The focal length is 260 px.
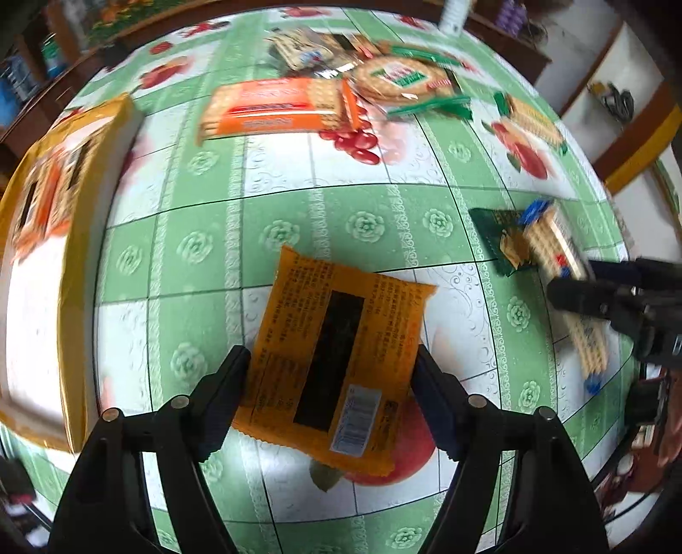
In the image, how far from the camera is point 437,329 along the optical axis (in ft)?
0.445

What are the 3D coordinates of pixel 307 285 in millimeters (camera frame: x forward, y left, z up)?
(109, 9, -3)

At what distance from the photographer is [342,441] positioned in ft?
0.281

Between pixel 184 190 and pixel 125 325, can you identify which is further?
pixel 184 190

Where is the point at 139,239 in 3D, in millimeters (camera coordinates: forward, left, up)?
(143, 127, 27)

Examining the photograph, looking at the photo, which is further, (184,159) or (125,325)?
(184,159)

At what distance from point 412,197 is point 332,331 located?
11.2cm

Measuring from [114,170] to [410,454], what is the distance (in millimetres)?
280

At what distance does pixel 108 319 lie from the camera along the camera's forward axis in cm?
12.3

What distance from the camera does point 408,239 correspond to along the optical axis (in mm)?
153

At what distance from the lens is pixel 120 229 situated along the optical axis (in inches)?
5.63

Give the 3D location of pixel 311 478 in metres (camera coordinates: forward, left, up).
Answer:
(0.107, 0.008, -0.103)

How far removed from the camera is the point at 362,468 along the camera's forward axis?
0.269 feet

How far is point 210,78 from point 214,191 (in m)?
0.180

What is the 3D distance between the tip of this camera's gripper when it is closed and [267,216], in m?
0.085

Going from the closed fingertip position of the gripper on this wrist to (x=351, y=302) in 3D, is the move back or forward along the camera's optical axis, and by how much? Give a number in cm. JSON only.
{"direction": "back", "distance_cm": 2.6}

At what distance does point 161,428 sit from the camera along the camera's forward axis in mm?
54

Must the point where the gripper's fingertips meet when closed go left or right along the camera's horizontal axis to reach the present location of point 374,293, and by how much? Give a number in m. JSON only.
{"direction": "right", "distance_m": 0.019}

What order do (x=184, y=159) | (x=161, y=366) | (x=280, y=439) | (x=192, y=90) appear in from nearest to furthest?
(x=280, y=439)
(x=161, y=366)
(x=184, y=159)
(x=192, y=90)

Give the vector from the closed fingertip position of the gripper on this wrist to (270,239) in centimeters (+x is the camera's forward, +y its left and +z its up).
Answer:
(1.8, 3.3, 5.8)

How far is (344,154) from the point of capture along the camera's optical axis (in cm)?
17.2

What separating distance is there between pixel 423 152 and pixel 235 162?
143 millimetres

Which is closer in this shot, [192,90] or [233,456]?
[233,456]

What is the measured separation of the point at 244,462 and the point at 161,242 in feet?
0.459

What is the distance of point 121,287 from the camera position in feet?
0.429

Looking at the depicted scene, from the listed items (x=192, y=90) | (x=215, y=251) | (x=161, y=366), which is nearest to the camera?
(x=161, y=366)

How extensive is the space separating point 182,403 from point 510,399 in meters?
0.175
